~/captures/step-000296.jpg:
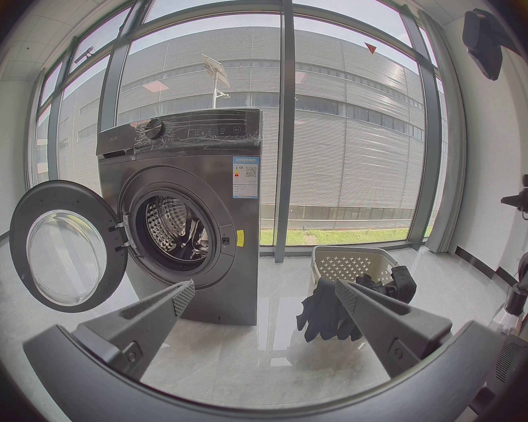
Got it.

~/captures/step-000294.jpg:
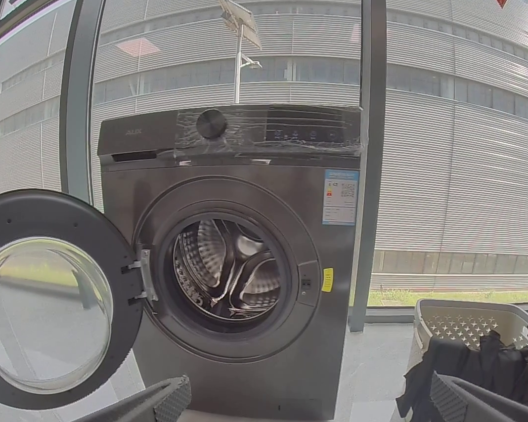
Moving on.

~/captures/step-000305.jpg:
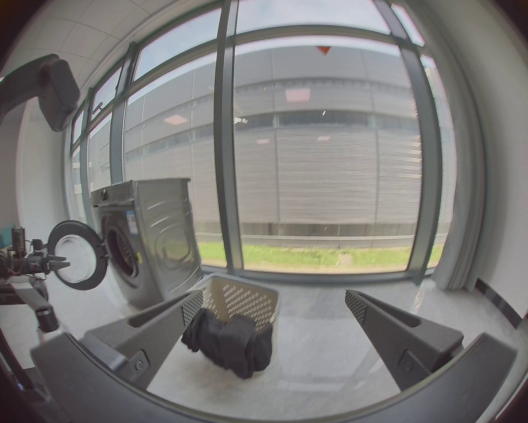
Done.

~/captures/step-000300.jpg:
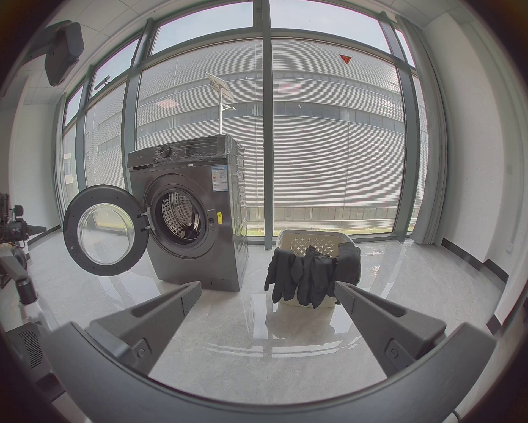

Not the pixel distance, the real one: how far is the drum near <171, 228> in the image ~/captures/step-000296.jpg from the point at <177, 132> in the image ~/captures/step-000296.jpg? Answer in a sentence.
From the drum near <171, 228> in the image ~/captures/step-000296.jpg to the point at <177, 132> in the image ~/captures/step-000296.jpg it is 18.3 in.
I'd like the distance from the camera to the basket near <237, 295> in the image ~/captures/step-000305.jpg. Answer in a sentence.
The range from the camera to the basket near <237, 295> in the image ~/captures/step-000305.jpg is 26.8 in.
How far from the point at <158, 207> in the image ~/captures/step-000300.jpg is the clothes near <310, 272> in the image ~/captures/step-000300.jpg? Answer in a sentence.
The estimated distance from the point at <158, 207> in the image ~/captures/step-000300.jpg to the clothes near <310, 272> in the image ~/captures/step-000300.jpg is 32.4 in.
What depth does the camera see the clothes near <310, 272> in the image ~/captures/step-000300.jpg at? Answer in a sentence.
The estimated depth of the clothes near <310, 272> in the image ~/captures/step-000300.jpg from the camera is 21.3 in.
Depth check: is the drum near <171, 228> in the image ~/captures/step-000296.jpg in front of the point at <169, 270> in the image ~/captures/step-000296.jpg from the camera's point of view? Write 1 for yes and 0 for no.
0
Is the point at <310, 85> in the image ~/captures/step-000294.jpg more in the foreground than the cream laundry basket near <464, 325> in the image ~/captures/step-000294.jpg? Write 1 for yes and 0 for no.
0
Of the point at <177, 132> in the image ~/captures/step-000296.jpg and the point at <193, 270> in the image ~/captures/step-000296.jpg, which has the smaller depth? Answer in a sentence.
Comparing how far the point at <177, 132> in the image ~/captures/step-000296.jpg and the point at <193, 270> in the image ~/captures/step-000296.jpg are from the camera, the nearer is the point at <177, 132> in the image ~/captures/step-000296.jpg.
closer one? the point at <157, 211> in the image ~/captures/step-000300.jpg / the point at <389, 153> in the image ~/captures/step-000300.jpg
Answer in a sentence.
Between the point at <389, 153> in the image ~/captures/step-000300.jpg and the point at <157, 211> in the image ~/captures/step-000300.jpg, the nearer to the camera turns out to be the point at <157, 211> in the image ~/captures/step-000300.jpg.
